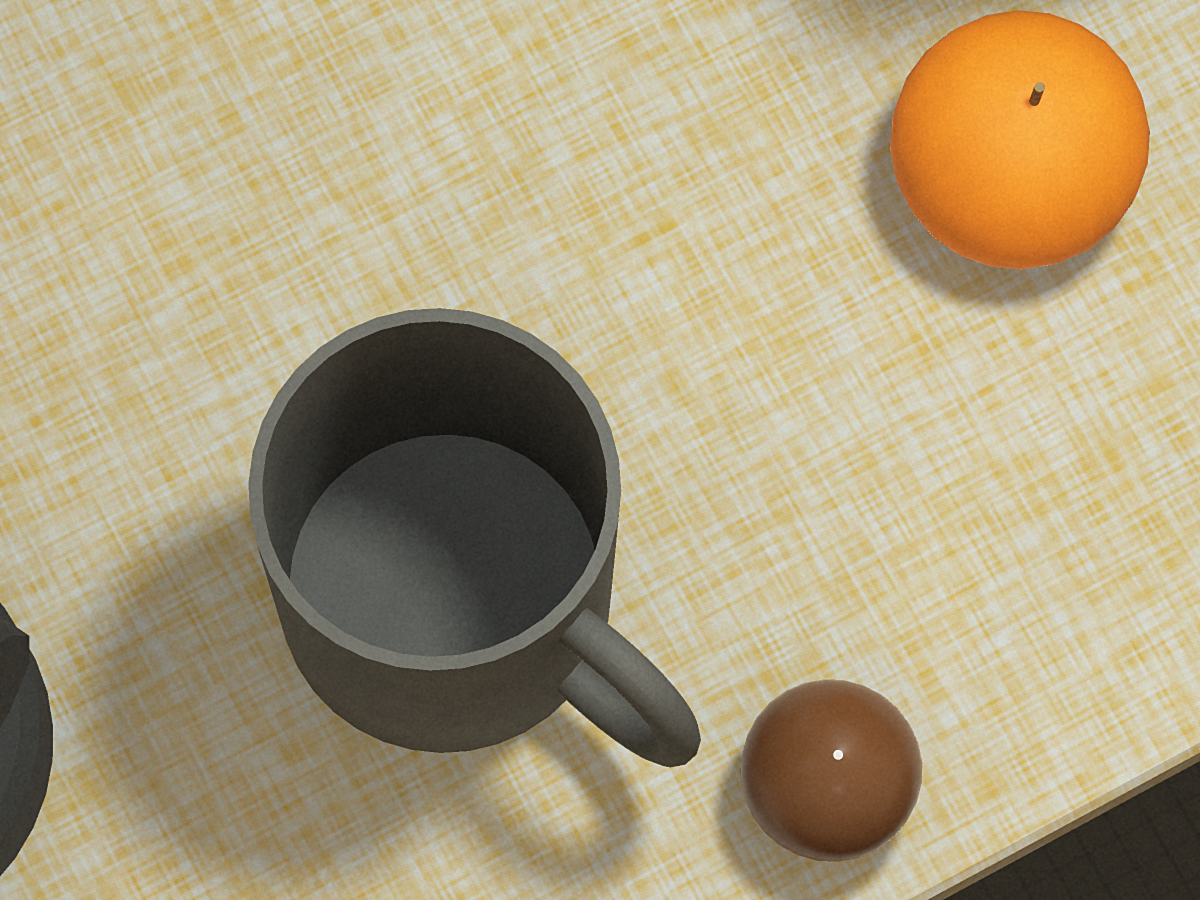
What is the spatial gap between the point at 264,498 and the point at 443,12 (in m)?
0.18

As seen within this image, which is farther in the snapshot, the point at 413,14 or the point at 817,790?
the point at 413,14

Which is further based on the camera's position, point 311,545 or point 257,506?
point 311,545

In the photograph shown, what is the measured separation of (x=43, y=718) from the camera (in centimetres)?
92.5

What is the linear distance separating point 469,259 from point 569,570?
0.08 meters

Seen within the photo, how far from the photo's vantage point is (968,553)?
962mm

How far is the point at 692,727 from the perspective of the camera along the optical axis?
0.88 m

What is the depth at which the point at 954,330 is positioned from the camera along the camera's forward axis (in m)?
0.98

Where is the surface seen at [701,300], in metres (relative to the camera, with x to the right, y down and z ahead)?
(0.025, -0.037, 0.977)

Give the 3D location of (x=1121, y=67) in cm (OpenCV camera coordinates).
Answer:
(12.5, -9.2, 94.5)

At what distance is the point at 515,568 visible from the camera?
3.133 feet

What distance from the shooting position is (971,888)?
1.66m

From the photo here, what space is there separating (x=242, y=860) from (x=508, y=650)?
12.6cm

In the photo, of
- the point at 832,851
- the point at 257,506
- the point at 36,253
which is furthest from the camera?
the point at 36,253

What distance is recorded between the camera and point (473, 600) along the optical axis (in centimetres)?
95.3

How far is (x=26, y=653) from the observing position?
862 mm

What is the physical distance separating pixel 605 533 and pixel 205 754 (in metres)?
0.14
